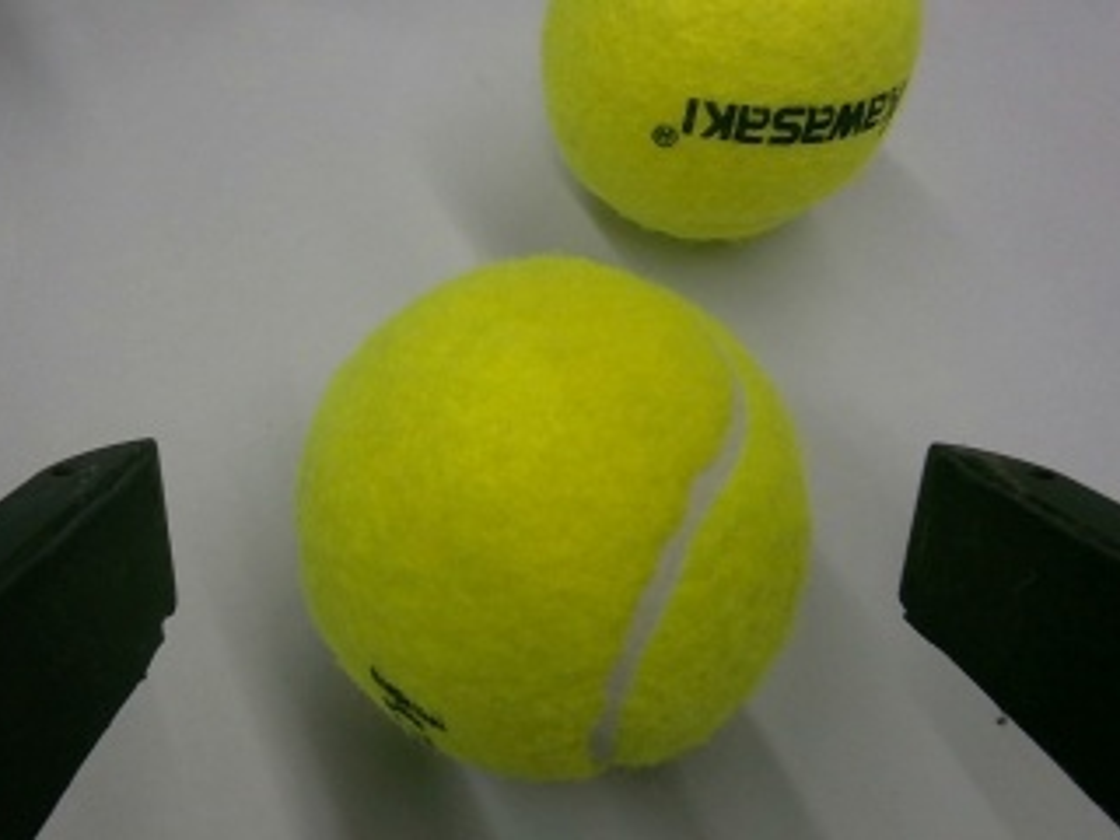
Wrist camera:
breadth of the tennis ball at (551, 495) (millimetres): 61
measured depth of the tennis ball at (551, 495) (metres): 0.074
